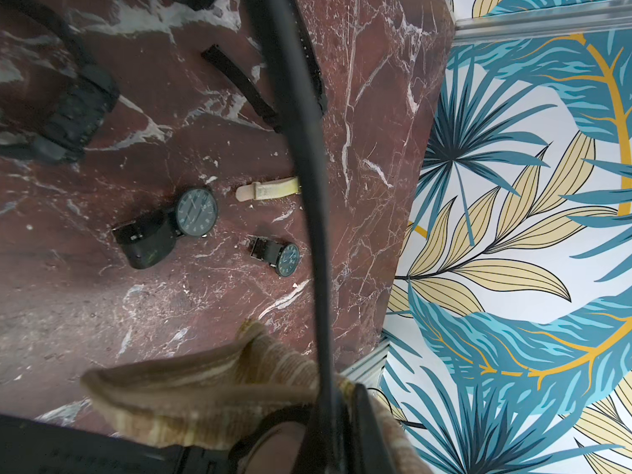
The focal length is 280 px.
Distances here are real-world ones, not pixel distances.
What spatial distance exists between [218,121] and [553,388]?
724 millimetres

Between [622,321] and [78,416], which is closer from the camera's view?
[78,416]

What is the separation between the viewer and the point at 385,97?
0.447m

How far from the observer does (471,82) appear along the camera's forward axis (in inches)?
24.84

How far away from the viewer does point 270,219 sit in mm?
329

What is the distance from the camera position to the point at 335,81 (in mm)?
352

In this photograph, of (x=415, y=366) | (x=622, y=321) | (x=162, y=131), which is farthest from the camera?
(x=415, y=366)

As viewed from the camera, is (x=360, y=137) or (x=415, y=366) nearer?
(x=360, y=137)

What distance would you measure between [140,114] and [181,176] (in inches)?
1.95

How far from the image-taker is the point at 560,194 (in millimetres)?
521

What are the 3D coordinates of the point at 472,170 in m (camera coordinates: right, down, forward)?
(0.367, -0.145, 0.626)

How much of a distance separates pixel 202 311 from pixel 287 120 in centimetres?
28.2

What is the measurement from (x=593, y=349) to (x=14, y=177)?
2.592 feet

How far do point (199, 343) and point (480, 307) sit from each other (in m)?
0.582

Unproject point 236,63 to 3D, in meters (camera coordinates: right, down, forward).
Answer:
(-0.068, -0.143, 0.256)

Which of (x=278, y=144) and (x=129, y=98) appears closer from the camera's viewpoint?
(x=129, y=98)

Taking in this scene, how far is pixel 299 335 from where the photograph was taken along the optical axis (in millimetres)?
431

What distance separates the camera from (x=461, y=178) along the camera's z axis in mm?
641

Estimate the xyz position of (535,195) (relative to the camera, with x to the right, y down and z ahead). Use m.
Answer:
(0.458, -0.082, 0.547)

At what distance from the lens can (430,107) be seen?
0.586 meters

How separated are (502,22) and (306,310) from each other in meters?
0.693

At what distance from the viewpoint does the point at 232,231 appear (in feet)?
0.971

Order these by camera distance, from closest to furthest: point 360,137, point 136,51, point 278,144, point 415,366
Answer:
point 136,51
point 278,144
point 360,137
point 415,366
